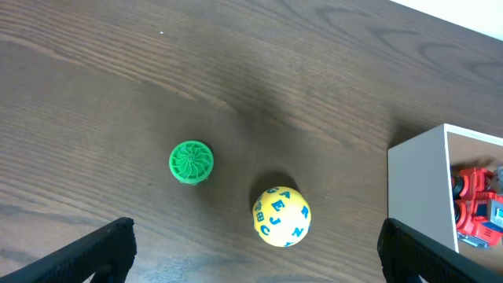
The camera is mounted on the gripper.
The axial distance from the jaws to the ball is 135 millimeters.
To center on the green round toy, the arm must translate left.
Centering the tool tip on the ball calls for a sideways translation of 30 millimeters to the right.
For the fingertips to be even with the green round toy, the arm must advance 194 millimeters.
